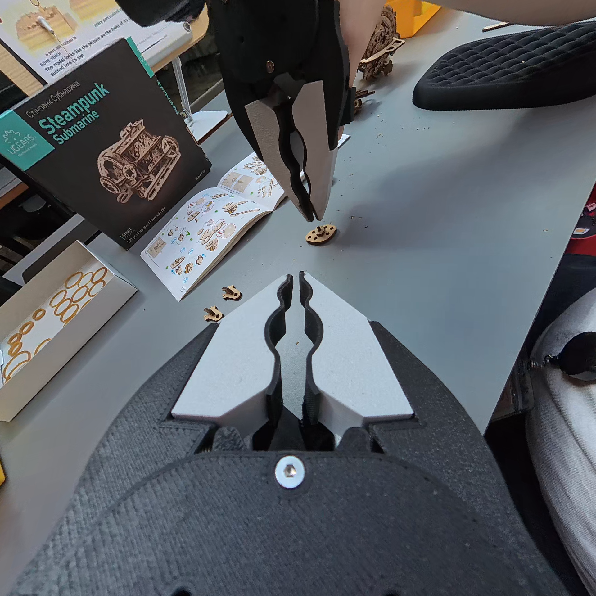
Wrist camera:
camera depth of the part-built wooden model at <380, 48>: 14.1 in.
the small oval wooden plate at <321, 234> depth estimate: 9.8 in.
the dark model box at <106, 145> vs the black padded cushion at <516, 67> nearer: The black padded cushion.
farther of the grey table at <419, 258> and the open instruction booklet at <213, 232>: The open instruction booklet.
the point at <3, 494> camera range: 8.6 in.
